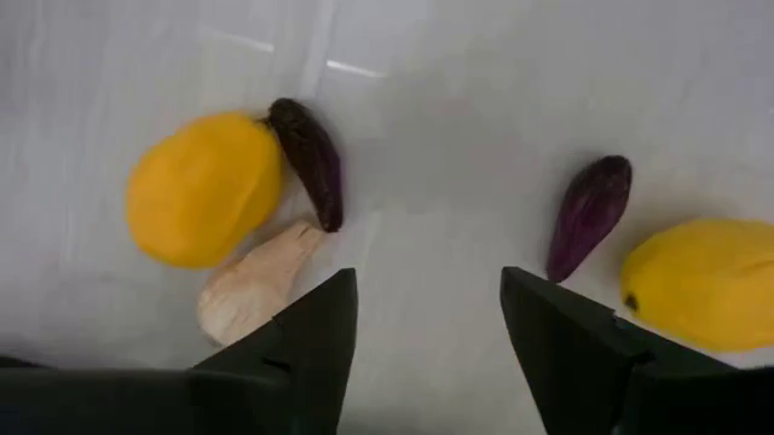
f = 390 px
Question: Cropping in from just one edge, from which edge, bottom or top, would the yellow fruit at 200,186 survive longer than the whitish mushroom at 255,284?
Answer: bottom

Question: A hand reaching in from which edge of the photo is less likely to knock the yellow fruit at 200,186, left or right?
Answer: right

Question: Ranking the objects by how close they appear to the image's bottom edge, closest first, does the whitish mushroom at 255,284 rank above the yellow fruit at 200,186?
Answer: yes

